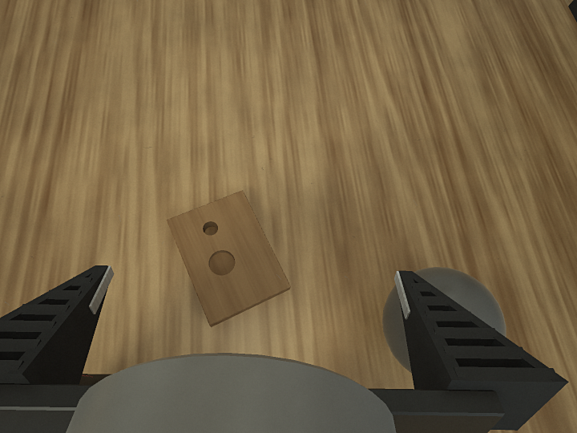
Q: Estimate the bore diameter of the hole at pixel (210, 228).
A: Approx. 1.0 centimeters.
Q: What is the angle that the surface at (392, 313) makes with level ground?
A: Approx. 77°.
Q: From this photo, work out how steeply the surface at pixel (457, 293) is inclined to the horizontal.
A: Approx. 23°.
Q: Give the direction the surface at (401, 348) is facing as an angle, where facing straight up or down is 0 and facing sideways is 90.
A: Approx. 77°.
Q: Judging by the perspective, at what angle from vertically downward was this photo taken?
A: Approx. 24°.
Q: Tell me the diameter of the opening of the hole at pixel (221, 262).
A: Approx. 1.7 centimeters.
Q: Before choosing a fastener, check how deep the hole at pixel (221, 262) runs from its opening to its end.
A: Approx. 0.5 centimeters.
